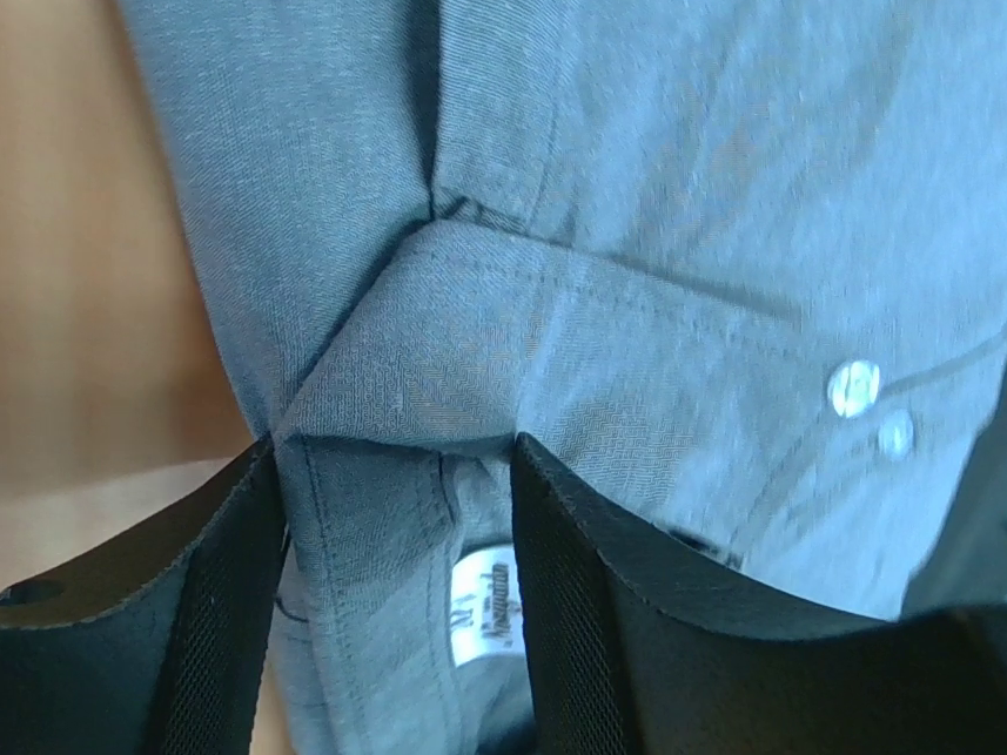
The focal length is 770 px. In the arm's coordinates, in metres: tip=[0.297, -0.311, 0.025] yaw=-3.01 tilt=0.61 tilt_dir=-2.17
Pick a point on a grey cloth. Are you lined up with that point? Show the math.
Grey cloth: at (609, 173)
Going straight down, the gripper lands at: (399, 455)
Gap right in the image ~ 0.038 m
Gap up in the image ~ 0.053 m
Image right, in the arm's axes = (cos(yaw), sin(yaw)) = (cos(-3.01), sin(-3.01)) = (-0.991, -0.131)
Image up, in the arm's axes = (-sin(yaw), cos(yaw)) = (0.131, -0.991)
Move = gap right * image right + gap up * image up = 0.038 * (-0.991, -0.131) + 0.053 * (0.131, -0.991) = (-0.031, -0.058) m
Target = tip + move = (0.297, -0.311) + (-0.031, -0.058) = (0.266, -0.369) m
Length of the move = sqrt((-0.031)**2 + (-0.058)**2) = 0.066 m
Lined up (within 0.02 m)? 0.066 >= 0.02, so no
